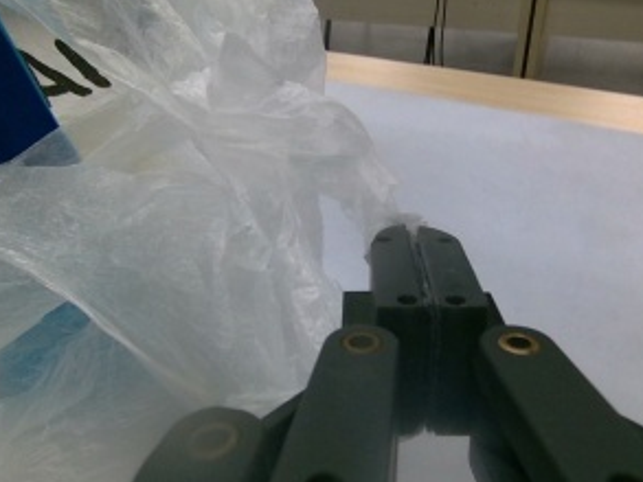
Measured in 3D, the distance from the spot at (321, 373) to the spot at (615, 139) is 0.288 m.
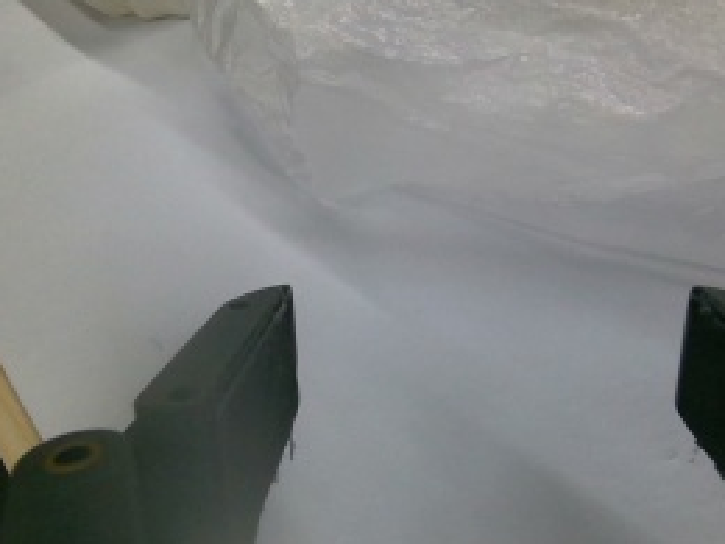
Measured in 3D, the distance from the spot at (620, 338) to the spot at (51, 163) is 0.223 m.
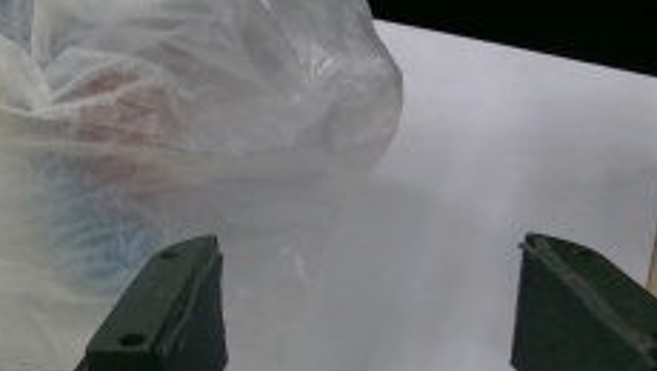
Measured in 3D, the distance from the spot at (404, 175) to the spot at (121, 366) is 0.309 m.
